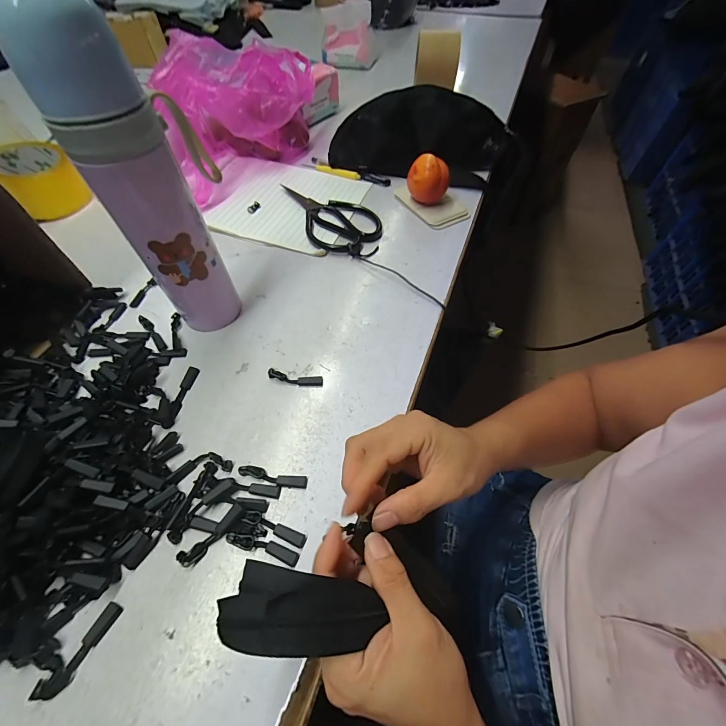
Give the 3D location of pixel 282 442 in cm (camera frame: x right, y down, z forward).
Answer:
(-7.1, 7.0, 28.8)

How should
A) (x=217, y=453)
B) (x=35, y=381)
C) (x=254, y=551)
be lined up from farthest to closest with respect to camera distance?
(x=35, y=381)
(x=217, y=453)
(x=254, y=551)

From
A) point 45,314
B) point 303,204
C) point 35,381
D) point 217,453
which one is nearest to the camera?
point 217,453

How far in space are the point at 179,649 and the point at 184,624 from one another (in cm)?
1.3

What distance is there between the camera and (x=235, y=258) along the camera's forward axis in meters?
0.420

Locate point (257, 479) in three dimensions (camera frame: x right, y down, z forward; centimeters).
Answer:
(-8.7, 9.6, 26.9)

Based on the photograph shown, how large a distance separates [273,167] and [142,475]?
496 mm

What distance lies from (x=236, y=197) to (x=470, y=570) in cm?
56.8

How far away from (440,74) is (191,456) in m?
0.798

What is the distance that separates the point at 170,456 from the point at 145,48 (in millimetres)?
1047

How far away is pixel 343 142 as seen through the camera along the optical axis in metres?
0.503

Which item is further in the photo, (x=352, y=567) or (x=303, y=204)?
(x=303, y=204)

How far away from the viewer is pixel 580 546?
0.684ft

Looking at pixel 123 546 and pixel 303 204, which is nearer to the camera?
pixel 123 546

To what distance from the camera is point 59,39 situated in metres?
0.174

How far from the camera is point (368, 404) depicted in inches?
12.11

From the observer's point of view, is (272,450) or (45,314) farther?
(45,314)

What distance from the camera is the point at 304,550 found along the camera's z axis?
0.241 meters

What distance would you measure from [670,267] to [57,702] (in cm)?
195.5

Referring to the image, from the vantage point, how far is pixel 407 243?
0.432 metres

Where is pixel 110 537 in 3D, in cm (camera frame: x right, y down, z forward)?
(-18.9, 13.0, 24.4)

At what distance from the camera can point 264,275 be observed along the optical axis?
0.402 metres

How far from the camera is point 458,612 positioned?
0.294m
